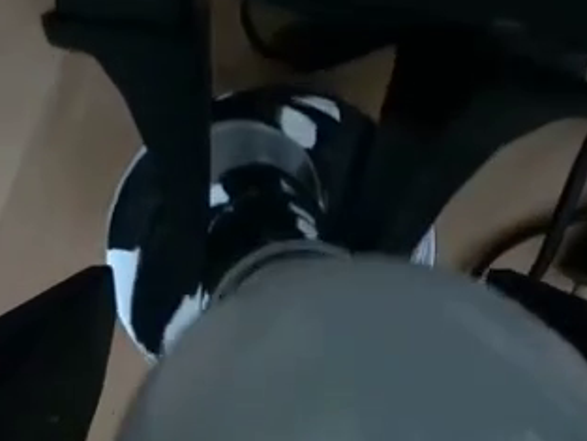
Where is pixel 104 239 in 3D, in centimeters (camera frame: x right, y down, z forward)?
(-5.8, 0.6, 18.4)

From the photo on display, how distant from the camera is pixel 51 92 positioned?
0.175m

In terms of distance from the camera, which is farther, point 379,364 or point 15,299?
point 15,299

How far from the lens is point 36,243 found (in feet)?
0.593

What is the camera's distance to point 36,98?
174mm

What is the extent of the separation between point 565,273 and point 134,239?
0.465 ft

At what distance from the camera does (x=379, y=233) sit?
0.142 metres

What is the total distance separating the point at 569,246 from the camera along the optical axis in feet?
0.693

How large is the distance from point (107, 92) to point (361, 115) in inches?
2.96

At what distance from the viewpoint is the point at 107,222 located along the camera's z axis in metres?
0.184

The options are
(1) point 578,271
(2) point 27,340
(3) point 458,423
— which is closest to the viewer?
(3) point 458,423

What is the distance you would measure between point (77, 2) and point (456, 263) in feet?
0.484

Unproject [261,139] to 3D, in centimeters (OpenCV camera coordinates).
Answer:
(-0.9, -2.3, 17.0)

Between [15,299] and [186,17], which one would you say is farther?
[15,299]

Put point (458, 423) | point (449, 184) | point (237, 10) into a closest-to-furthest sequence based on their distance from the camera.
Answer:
point (458, 423) < point (449, 184) < point (237, 10)

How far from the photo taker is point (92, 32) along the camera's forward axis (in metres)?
0.107

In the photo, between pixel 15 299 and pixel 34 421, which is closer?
pixel 34 421

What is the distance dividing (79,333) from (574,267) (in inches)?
6.88

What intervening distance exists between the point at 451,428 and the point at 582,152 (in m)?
0.174

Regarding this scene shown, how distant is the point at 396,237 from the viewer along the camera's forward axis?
137 mm

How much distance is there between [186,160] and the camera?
12.6 cm

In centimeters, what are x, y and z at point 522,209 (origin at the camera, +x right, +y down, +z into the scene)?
(7.4, -0.4, 20.8)
